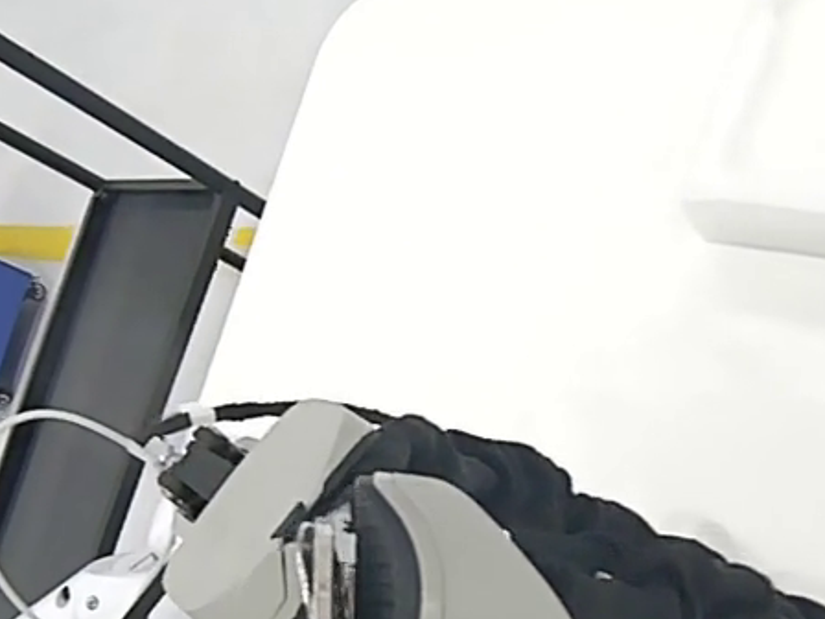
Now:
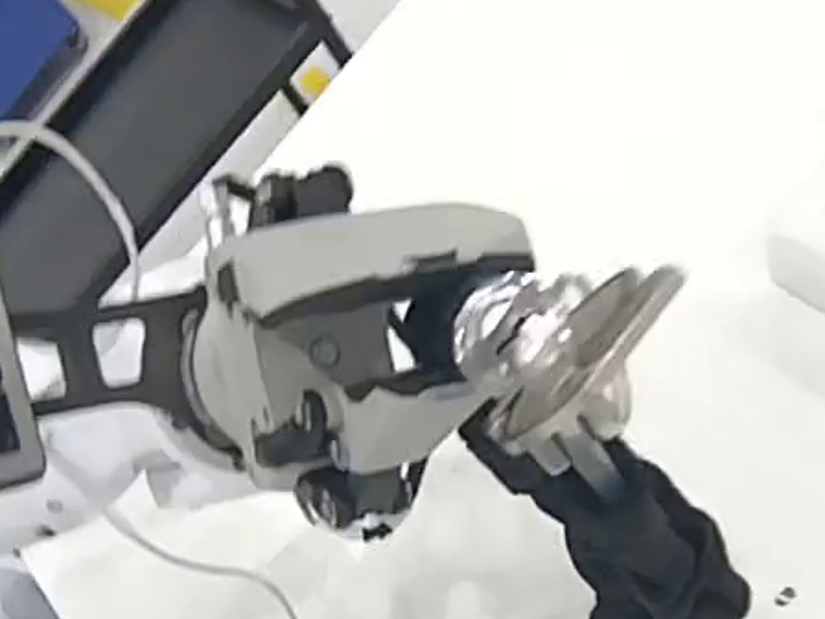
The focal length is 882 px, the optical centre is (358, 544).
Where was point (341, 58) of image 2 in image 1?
[258, 210]
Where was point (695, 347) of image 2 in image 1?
[663, 328]
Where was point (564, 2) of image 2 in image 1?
[427, 86]
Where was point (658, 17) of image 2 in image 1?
[512, 63]
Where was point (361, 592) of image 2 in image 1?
out of view
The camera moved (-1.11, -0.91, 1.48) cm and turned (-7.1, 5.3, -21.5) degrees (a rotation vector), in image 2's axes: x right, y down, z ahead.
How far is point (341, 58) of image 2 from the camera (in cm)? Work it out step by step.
Same point in image 1: (258, 210)
Lens distortion: too large to triangulate
Depth ≈ 108.9 cm
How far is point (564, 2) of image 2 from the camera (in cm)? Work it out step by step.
Same point in image 1: (427, 86)
Lens distortion: too large to triangulate
Depth ≈ 56.0 cm
